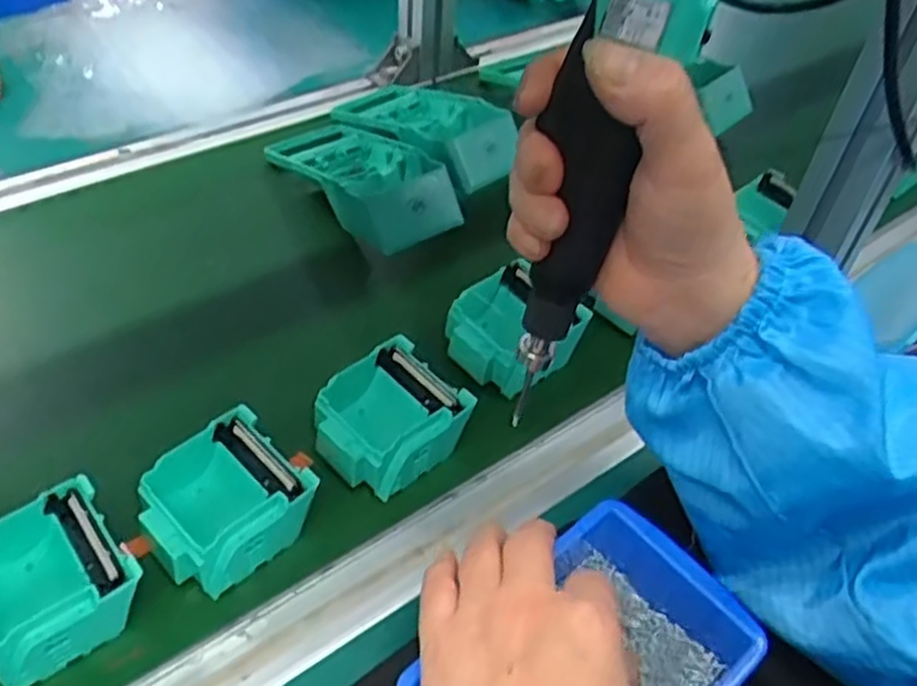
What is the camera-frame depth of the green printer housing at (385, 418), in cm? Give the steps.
Edges: (428, 366), (337, 474)
Actual span across the view ≈ 8.6 cm
Apparent span = √((428 − 337)² + (474 − 366)²) = 141 px
Focal length ≈ 770 px
Depth = focal length × actual span / apparent span = 770 × 8.6 / 141 = 47.0 cm
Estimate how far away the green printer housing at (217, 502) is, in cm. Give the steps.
Edges: (168, 574), (310, 468)
Actual span across the view ≈ 9.7 cm
Apparent span = √((310 − 168)² + (574 − 468)²) = 177 px
Depth = focal length × actual span / apparent span = 770 × 9.7 / 177 = 42.2 cm
